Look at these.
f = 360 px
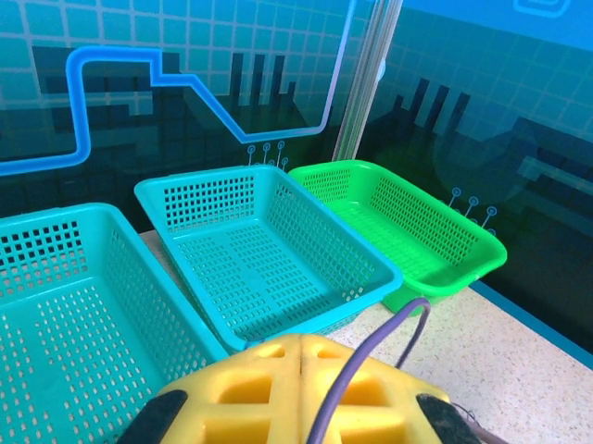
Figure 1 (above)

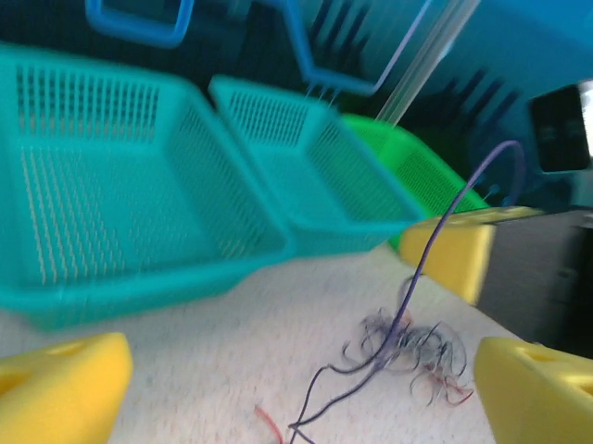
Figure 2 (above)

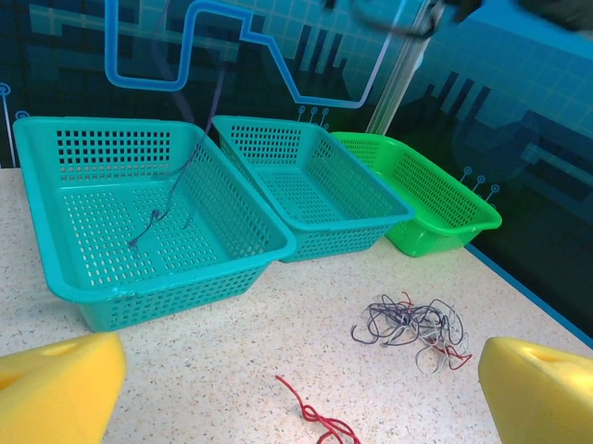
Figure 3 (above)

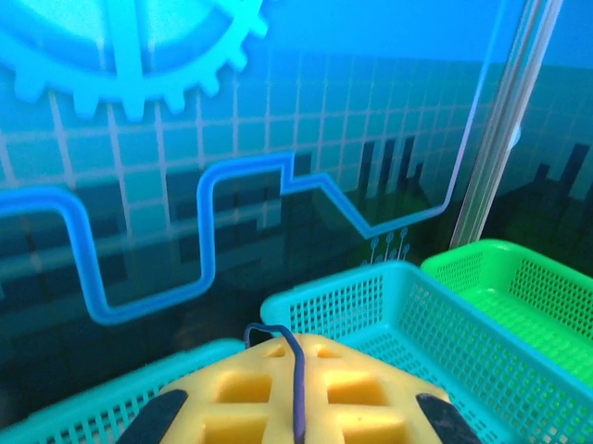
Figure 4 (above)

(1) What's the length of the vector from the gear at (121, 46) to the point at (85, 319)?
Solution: About 24.9 centimeters
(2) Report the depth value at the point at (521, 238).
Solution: About 67.1 centimeters
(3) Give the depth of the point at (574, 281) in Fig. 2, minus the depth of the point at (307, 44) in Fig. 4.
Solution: -21.7 centimeters
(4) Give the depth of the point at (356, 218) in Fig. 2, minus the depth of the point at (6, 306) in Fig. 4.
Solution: 33.7 centimeters
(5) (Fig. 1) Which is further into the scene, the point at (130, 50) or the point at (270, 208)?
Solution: The point at (270, 208)
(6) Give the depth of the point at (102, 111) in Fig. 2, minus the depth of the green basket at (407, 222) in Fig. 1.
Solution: -26.8 centimeters
